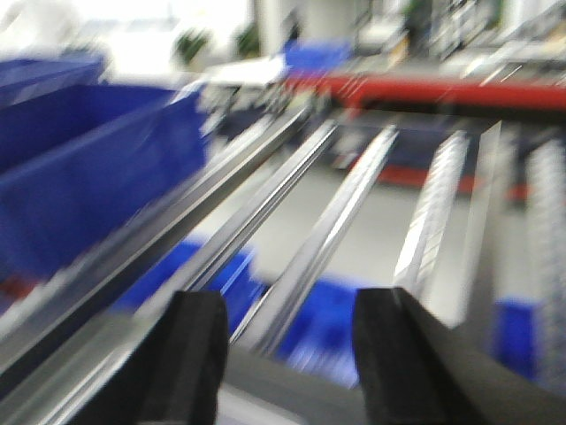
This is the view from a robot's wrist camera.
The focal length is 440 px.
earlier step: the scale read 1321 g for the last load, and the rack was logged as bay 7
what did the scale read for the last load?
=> 1321 g
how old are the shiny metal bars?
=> i can't tell their age from the photo.
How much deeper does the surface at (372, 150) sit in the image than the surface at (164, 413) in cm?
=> 98.0
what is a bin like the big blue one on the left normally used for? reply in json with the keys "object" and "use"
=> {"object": "blue bin", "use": "storing or carrying items"}
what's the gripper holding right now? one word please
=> nothing
